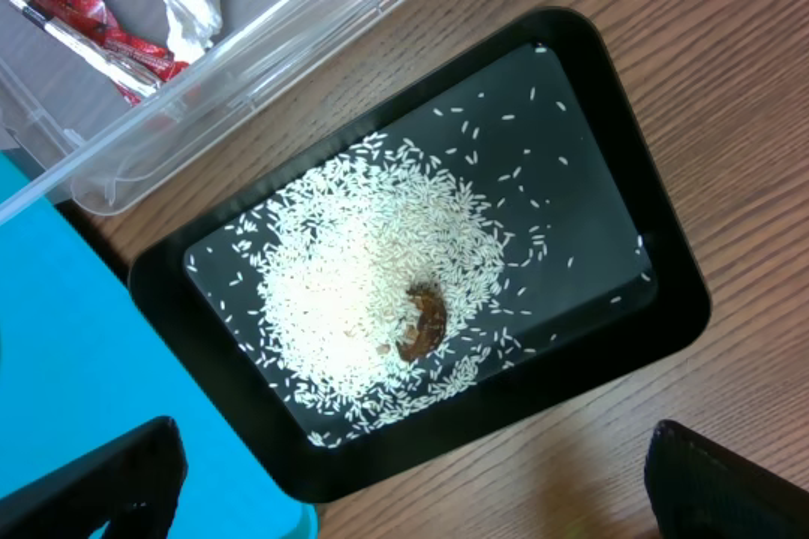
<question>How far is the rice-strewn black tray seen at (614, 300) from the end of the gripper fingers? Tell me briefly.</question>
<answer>roughly 23.2 cm</answer>
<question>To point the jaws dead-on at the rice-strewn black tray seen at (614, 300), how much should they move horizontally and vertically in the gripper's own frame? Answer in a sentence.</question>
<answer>Go 12.1 cm to the right and 6.8 cm down.</answer>
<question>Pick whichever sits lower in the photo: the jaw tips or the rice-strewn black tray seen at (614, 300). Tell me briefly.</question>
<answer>In the photo, the jaw tips appear lower than the rice-strewn black tray seen at (614, 300).</answer>
